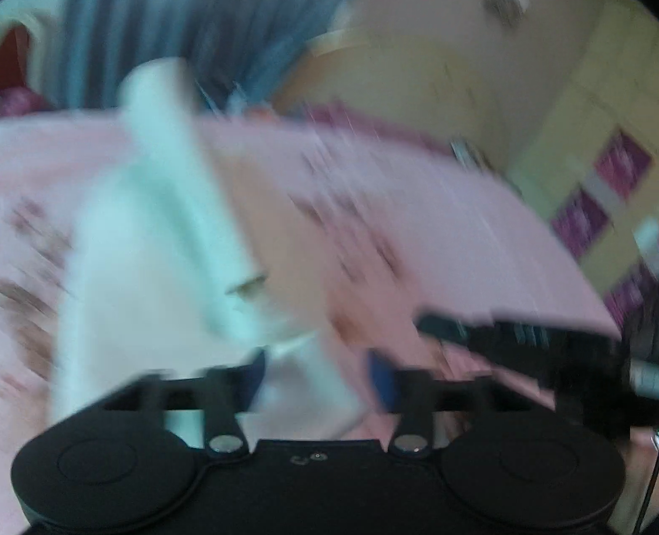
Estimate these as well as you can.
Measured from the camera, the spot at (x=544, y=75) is 1693 millimeters away.
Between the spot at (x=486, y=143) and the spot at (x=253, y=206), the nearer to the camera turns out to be the spot at (x=253, y=206).
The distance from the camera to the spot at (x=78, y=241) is 216 millimeters.
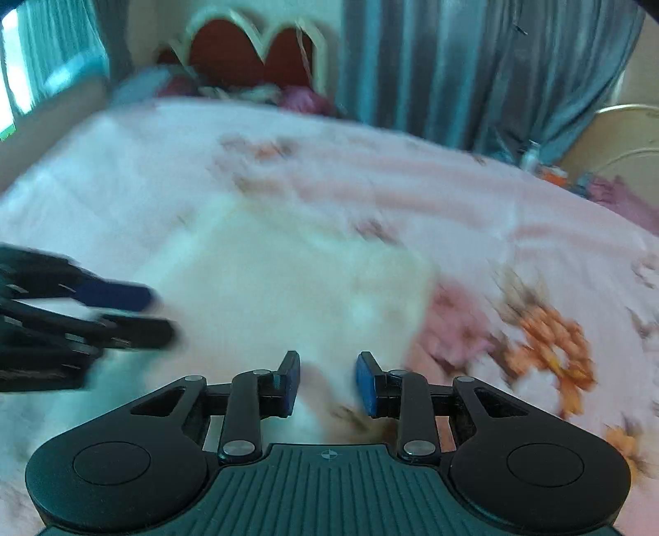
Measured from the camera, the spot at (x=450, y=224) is 283 millimeters away.
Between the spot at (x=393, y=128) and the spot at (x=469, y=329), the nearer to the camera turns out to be the spot at (x=469, y=329).
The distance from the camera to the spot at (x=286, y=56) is 1306 millimeters.
